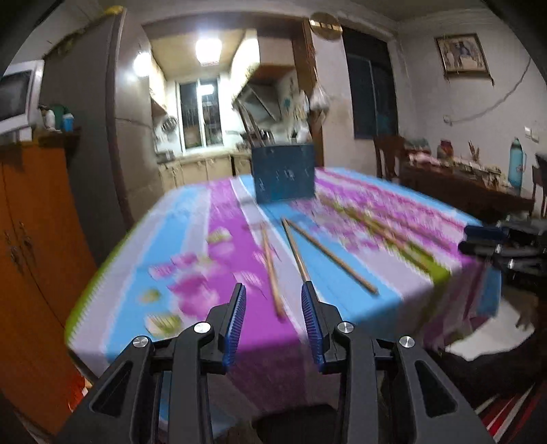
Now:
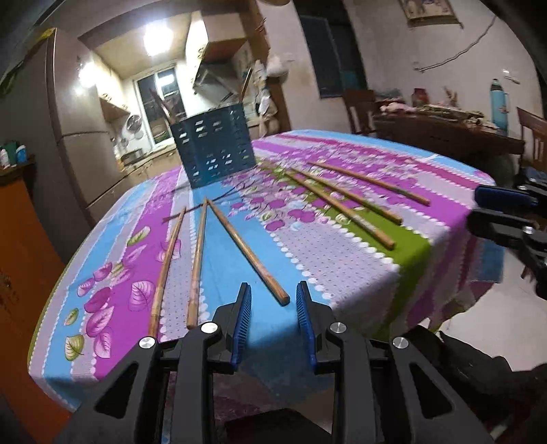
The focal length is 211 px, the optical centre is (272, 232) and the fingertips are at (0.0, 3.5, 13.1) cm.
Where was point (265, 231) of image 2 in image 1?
[349, 253]
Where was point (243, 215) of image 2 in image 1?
[325, 238]
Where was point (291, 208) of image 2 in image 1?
[361, 239]
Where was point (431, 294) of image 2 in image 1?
[444, 317]
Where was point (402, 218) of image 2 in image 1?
[434, 257]
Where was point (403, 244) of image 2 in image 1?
[434, 271]
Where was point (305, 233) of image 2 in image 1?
[376, 258]
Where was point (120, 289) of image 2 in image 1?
[221, 278]
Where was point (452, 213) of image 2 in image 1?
[464, 258]
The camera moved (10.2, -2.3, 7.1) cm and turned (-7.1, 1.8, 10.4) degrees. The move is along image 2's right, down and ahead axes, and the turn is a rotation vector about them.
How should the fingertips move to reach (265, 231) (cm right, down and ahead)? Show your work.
Same point in image 1: (349, 253)
Lens distortion: small
Corrected for the turn = (349, 253) rotated by (7.1, -1.8, -10.4) degrees = (342, 213)
Parallax in x = 342 − 265 = 77 px
Pixels from centre = 342 − 272 = 70 px
Depth = (focal length × move right − pixels from centre × move ahead) ÷ parallax = (211 × 10.2 − 70 × 7.1) ÷ 77 = (2152.2 − 497) ÷ 77 = 1655.2 ÷ 77 = 21.5 cm
Right of the camera = (x − centre x) × depth ÷ focal length = (265 − 272) × 21.5 ÷ 211 = -0.7 cm
Down from the camera = (y − centre y) × depth ÷ focal length = (231 − 232) × 21.5 ÷ 211 = -0.1 cm
Offset = (right, down, depth) − fingertips = (-0.7, -0.1, 21.5) − (0.0, 3.5, 13.1) = (-0.7, -3.6, 8.4) cm
Between the fingers? no
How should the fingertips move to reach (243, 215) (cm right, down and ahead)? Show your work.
Same point in image 1: (325, 238)
Lens distortion: small
Corrected for the turn = (325, 238) rotated by (7.1, -1.8, -10.4) degrees = (316, 203)
Parallax in x = 316 − 243 = 73 px
Pixels from centre = 316 − 272 = 44 px
Depth = (focal length × move right − pixels from centre × move ahead) ÷ parallax = (211 × 10.2 − 44 × 7.1) ÷ 73 = (2152.2 − 312.4) ÷ 73 = 1839.8 ÷ 73 = 25.2 cm
Right of the camera = (x − centre x) × depth ÷ focal length = (243 − 272) × 25.2 ÷ 211 = -3.5 cm
Down from the camera = (y − centre y) × depth ÷ focal length = (215 − 232) × 25.2 ÷ 211 = -2.0 cm
Offset = (right, down, depth) − fingertips = (-3.5, -2.0, 25.2) − (0.0, 3.5, 13.1) = (-3.5, -5.5, 12.1) cm
Between the fingers? no
